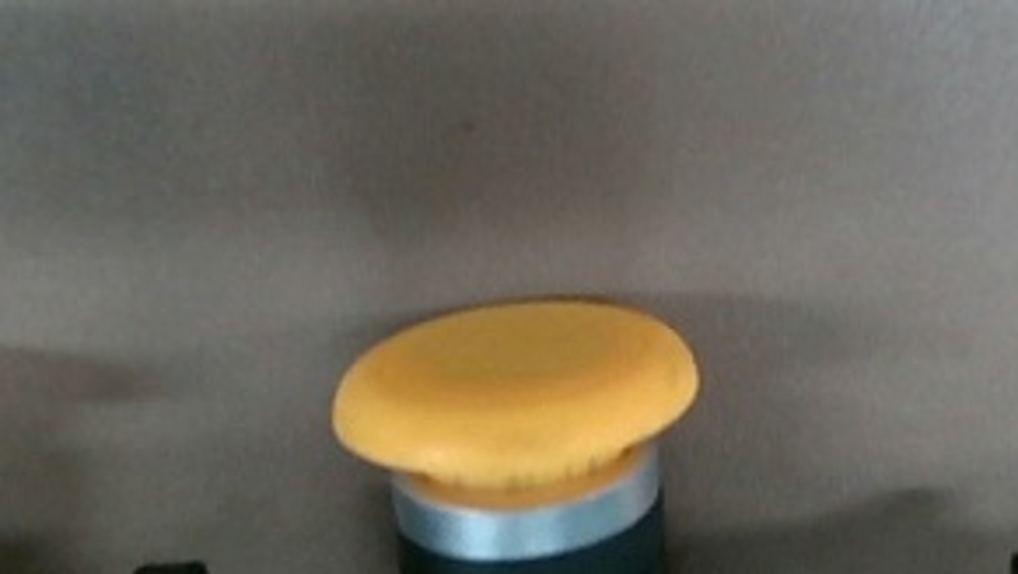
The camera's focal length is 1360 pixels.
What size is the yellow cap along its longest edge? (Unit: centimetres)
3.8 cm

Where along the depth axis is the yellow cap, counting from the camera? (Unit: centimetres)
14.0 cm

